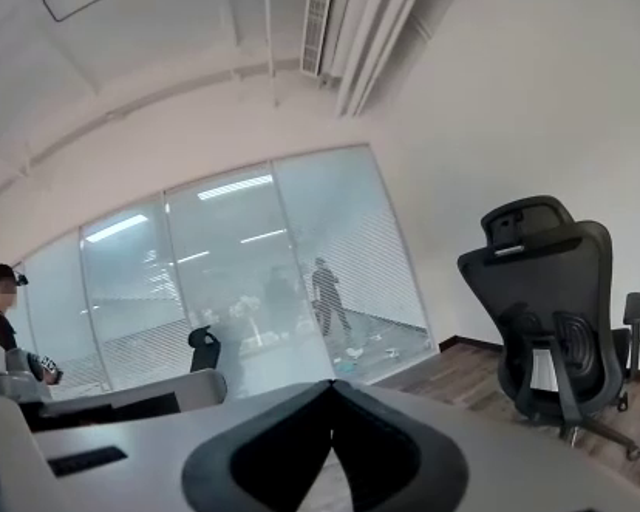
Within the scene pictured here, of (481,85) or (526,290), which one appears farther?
(481,85)

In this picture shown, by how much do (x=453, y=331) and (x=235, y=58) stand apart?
3623 mm

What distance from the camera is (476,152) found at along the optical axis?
4.675 ft

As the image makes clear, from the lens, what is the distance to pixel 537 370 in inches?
21.88

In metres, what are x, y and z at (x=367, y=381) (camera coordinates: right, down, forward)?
(0.440, 1.193, 2.023)

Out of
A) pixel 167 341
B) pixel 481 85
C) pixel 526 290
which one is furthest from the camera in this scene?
pixel 167 341

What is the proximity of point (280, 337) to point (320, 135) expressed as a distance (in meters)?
2.076

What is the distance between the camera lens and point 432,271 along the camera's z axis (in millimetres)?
2225

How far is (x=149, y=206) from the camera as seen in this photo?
2.040 m

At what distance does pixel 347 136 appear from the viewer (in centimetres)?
237.6

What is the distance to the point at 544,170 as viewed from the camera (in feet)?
3.206

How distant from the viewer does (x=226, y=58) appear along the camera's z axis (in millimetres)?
1911

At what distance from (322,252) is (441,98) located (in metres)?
1.691

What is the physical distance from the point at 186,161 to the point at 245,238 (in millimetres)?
1051

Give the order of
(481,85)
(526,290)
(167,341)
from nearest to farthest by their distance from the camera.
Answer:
(526,290) < (481,85) < (167,341)

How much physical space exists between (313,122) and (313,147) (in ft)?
1.076

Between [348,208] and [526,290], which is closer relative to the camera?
[526,290]

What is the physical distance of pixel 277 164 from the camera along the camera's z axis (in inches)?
88.80

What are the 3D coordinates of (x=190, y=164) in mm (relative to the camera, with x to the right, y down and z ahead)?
(-1307, -924, 2140)

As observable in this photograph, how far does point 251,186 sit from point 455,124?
6.133ft

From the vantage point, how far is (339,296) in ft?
6.958

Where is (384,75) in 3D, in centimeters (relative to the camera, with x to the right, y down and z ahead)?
(67.0, -197.9, 213.4)
